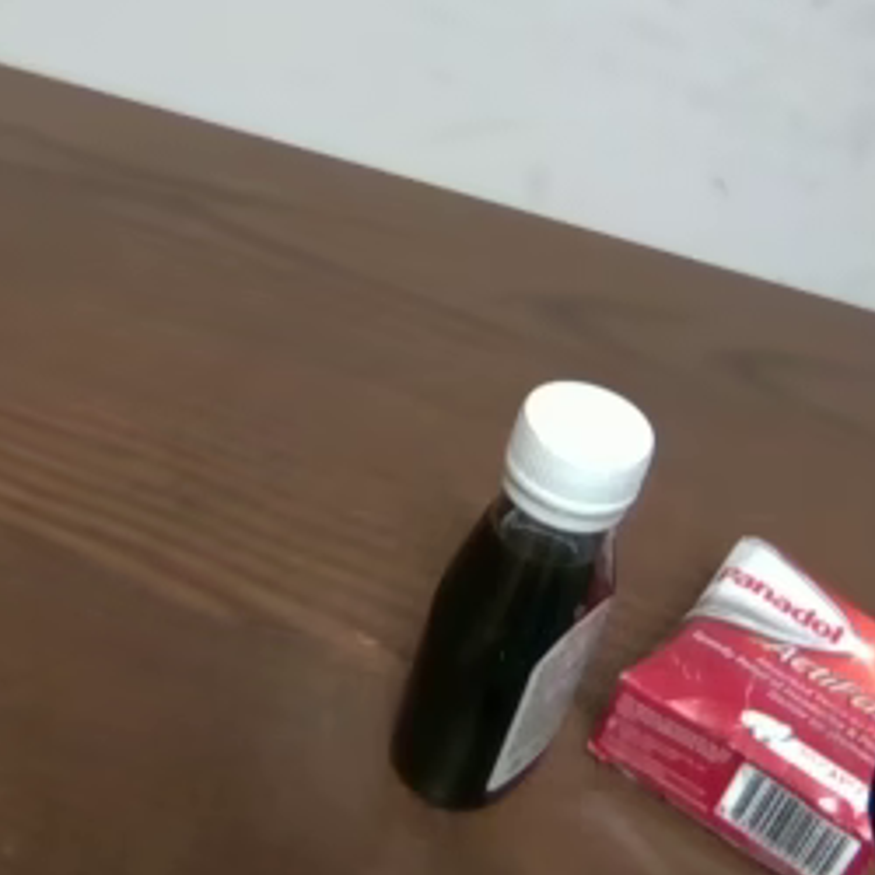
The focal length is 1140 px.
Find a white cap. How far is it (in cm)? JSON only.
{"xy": [575, 460], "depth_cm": 23.9}
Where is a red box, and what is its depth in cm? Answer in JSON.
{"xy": [747, 719], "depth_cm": 28.6}
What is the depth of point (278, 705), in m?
0.31
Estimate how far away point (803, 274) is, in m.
0.58
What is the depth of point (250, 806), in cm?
28.3
